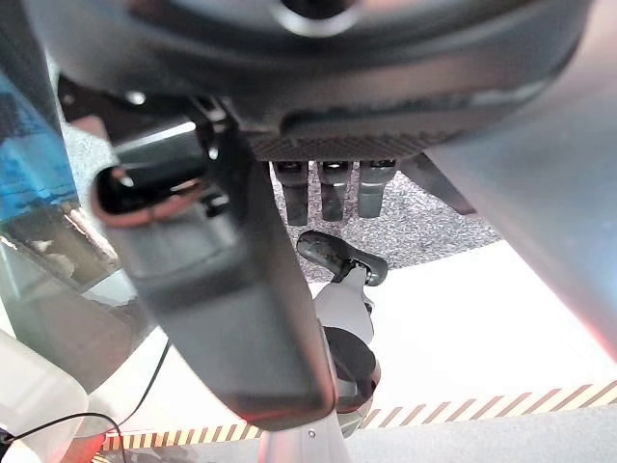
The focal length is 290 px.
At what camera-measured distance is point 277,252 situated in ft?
0.261

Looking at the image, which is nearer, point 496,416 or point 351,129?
point 351,129

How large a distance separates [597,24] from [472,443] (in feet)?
3.495

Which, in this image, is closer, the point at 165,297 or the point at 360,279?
the point at 165,297

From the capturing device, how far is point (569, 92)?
0.203 feet

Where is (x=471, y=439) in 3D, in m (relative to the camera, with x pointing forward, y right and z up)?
(0.814, 0.462, -0.557)

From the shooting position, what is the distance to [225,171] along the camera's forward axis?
62 millimetres

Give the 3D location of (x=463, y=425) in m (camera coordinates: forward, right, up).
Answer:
(0.800, 0.430, -0.509)

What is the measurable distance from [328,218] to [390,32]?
0.138 metres

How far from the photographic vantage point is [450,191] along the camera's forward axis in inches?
6.27

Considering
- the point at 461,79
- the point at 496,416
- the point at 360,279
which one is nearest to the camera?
the point at 461,79

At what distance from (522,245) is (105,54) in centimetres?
10.5

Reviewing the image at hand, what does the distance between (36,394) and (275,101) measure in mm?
418

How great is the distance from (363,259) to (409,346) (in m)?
0.284

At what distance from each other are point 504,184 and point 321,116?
5.2 centimetres

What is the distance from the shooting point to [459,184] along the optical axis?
3.48 inches

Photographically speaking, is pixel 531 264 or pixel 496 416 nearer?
pixel 531 264

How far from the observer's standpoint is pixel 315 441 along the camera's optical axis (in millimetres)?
223

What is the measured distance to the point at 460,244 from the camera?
0.594m

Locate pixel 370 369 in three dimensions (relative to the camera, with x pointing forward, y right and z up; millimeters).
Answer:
(300, 65, -133)

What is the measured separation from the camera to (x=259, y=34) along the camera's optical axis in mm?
45

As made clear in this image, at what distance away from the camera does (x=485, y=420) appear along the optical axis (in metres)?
0.777

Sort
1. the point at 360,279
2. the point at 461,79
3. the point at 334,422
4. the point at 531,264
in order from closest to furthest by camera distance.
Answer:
the point at 461,79, the point at 531,264, the point at 334,422, the point at 360,279
